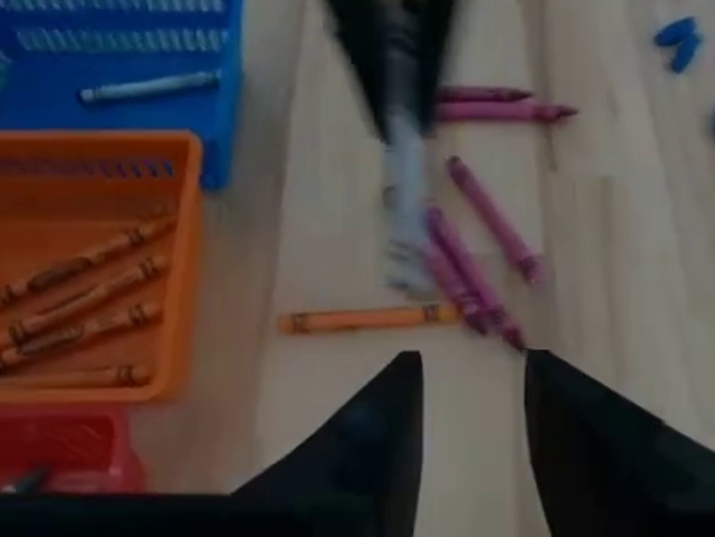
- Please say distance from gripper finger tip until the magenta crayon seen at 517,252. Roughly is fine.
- 185 millimetres
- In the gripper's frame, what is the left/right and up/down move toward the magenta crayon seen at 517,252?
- right by 40 millimetres, down by 36 millimetres
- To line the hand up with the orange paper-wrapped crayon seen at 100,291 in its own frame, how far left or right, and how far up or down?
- left by 155 millimetres, down by 45 millimetres
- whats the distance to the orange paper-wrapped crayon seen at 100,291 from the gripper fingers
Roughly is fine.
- 219 millimetres
